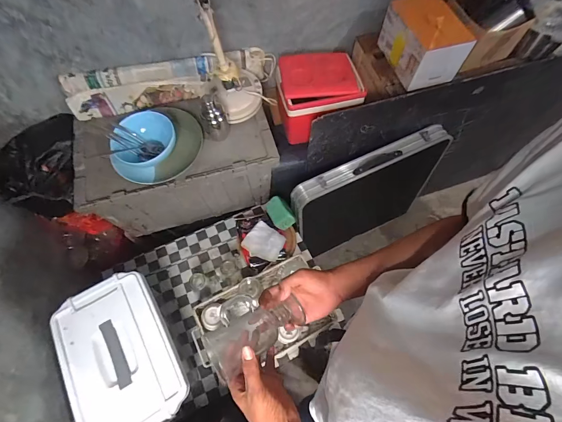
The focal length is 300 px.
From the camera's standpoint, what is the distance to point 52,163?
92.0cm

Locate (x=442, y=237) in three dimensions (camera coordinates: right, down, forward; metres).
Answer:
(0.243, 0.040, 0.453)

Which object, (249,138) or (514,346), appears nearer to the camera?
(514,346)

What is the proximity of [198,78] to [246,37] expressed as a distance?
0.20 m

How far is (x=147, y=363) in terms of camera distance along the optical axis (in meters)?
0.75

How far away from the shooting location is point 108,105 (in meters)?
0.96

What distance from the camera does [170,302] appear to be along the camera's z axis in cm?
101.0

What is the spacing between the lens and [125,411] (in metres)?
0.70

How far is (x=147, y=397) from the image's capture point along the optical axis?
28.28 inches

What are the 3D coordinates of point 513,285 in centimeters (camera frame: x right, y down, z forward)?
(16.0, 5.2, 20.8)

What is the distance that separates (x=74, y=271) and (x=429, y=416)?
1.23 m

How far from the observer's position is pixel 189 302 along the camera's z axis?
1.00m

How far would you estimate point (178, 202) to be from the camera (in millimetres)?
999

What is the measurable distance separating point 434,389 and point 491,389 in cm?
4.5

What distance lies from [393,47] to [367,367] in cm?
97.8

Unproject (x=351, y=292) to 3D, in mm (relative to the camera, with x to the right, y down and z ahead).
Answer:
(116, 133, 492)

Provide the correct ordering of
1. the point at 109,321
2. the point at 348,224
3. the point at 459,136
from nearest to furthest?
the point at 109,321 < the point at 459,136 < the point at 348,224

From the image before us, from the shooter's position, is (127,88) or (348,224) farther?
(348,224)

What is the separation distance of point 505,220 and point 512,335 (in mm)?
103

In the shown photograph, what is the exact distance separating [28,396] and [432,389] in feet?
2.79

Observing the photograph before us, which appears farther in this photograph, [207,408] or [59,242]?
[59,242]

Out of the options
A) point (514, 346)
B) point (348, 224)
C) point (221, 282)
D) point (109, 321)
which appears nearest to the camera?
point (514, 346)

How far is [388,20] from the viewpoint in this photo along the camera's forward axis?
96.0 cm
